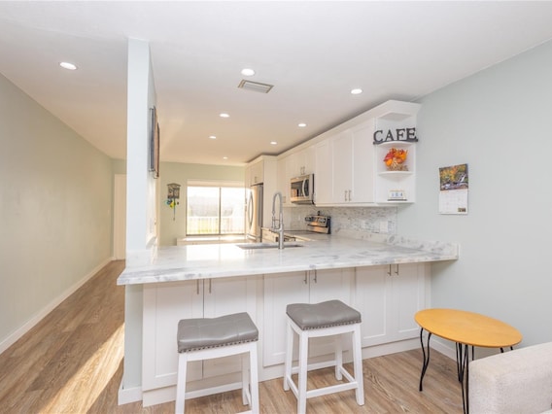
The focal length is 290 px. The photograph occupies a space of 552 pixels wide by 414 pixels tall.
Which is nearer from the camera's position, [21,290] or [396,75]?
[396,75]

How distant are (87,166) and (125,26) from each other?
3889 mm

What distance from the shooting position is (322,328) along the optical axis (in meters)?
1.79

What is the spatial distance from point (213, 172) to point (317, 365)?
5.54 meters

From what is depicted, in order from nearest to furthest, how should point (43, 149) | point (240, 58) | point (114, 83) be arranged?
point (240, 58), point (114, 83), point (43, 149)

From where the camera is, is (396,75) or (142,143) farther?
(396,75)

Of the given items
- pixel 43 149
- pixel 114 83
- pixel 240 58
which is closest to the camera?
pixel 240 58

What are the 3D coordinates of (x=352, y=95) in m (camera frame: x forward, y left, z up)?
(2.70, -0.72, 1.05)

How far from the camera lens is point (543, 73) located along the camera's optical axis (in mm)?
1830

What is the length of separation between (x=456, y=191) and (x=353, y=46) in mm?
1446

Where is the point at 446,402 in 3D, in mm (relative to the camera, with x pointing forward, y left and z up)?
(1891, -1128, -1295)

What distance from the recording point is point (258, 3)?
147cm

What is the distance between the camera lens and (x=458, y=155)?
238 cm

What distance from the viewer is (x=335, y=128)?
3.46 metres

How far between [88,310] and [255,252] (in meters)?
2.48

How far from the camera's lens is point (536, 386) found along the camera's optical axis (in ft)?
4.07

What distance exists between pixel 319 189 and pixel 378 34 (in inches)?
92.3

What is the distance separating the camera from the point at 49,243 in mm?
3400

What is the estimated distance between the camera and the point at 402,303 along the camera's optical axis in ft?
8.36

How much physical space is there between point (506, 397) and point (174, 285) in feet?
5.86

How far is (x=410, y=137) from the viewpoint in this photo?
2.74 m

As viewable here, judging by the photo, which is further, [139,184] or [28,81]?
[28,81]

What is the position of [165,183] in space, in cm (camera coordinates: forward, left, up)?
(672, 257, 56)
